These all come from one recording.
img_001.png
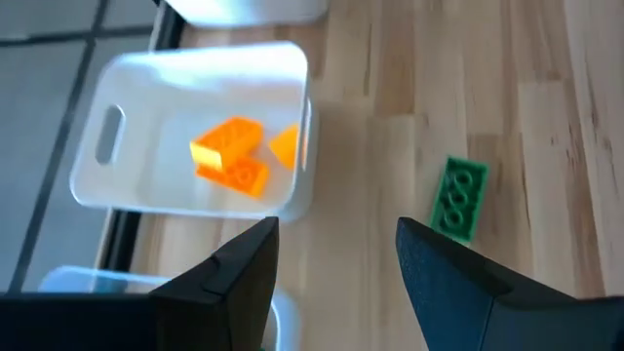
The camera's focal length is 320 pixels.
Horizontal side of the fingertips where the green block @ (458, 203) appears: right
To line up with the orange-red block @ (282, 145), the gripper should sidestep left.
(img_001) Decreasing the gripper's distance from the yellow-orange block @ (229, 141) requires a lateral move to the left.
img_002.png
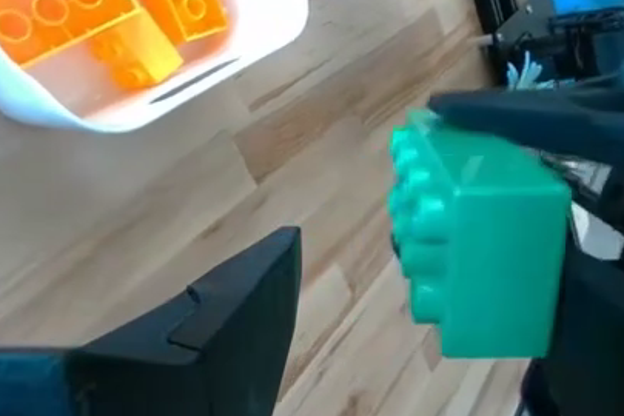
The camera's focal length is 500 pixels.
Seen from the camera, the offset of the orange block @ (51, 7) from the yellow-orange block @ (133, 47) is 2cm left, 1cm up and 3cm back.
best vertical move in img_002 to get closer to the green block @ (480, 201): up
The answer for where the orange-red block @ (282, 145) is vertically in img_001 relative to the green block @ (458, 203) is up.
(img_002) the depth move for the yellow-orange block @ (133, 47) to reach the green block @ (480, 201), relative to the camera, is closer
